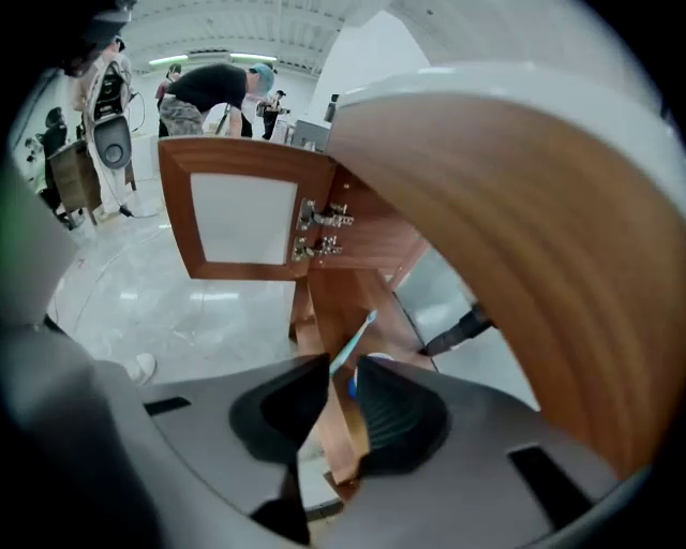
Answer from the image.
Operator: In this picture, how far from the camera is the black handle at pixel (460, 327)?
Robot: That's 21.1 centimeters.
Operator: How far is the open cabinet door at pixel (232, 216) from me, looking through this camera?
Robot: That's 23.1 centimeters.
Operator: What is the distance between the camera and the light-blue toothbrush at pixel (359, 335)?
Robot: It's about 32.3 centimeters away.
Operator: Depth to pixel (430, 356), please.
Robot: About 32.5 centimeters from the camera.
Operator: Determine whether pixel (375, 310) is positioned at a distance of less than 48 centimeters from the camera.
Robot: yep
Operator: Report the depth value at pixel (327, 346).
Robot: The camera is 29.2 centimeters from pixel (327, 346).
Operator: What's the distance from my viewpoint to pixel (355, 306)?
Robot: 37.7 centimeters from the camera.
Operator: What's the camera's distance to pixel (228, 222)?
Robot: I'd estimate 23.7 centimeters.
